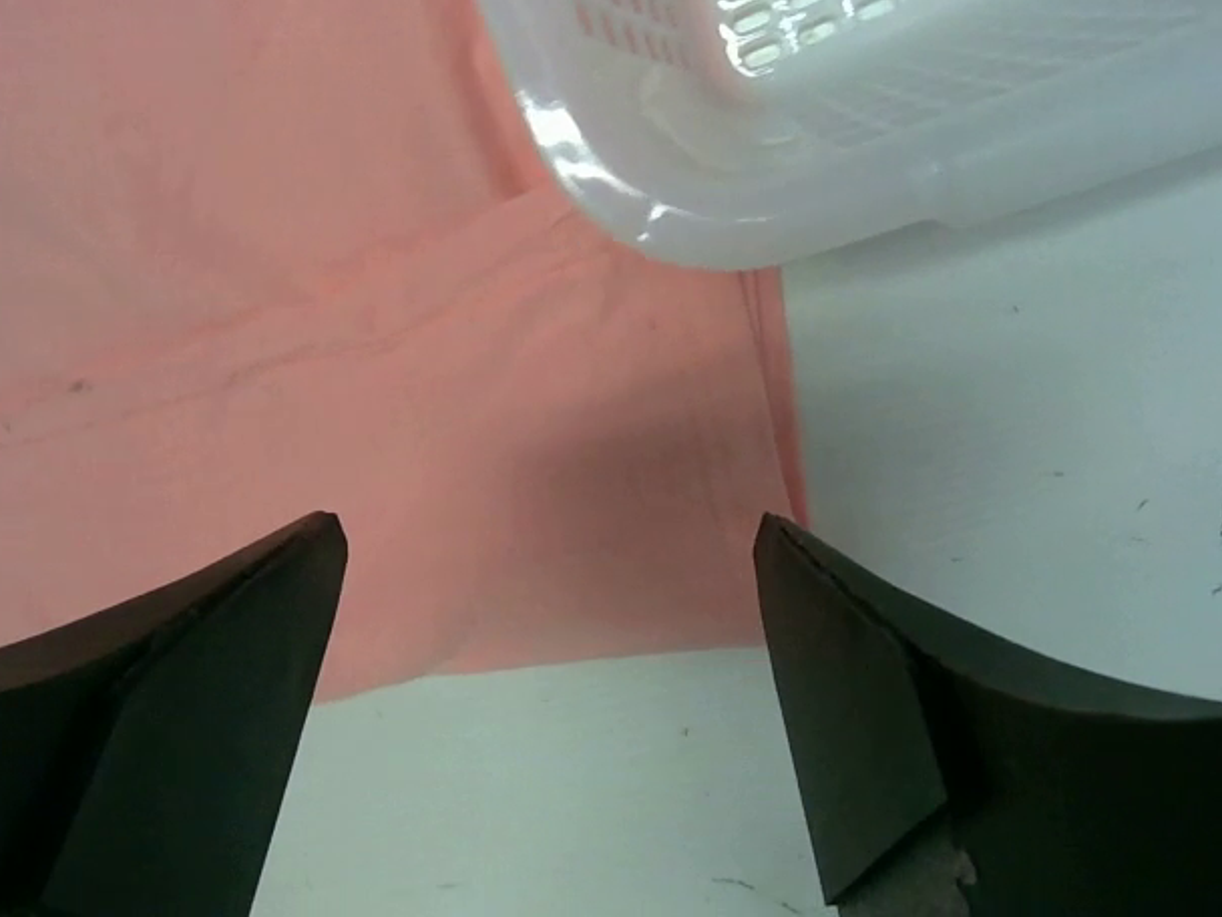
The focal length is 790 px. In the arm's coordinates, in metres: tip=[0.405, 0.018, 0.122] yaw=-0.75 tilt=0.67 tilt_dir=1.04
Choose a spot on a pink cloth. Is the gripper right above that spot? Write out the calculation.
Pink cloth: at (270, 272)
Spot straight below the gripper: (619, 419)
Error right in the picture ~ -0.117 m
Error up in the picture ~ 0.046 m
Picture right, in the arm's axes = (cos(yaw), sin(yaw)) = (cos(-0.75), sin(-0.75)) = (0.732, -0.682)
Picture up, in the arm's axes = (-sin(yaw), cos(yaw)) = (0.682, 0.732)
Move = error right * picture right + error up * picture up = -0.117 * (0.732, -0.682) + 0.046 * (0.682, 0.732) = (-0.054, 0.113) m
Goal = tip + move = (0.405, 0.018) + (-0.054, 0.113) = (0.351, 0.131) m
Length of the move = sqrt((-0.054)**2 + 0.113**2) = 0.125 m
Lined up (within 0.02 m)? 0.125 >= 0.02, so no
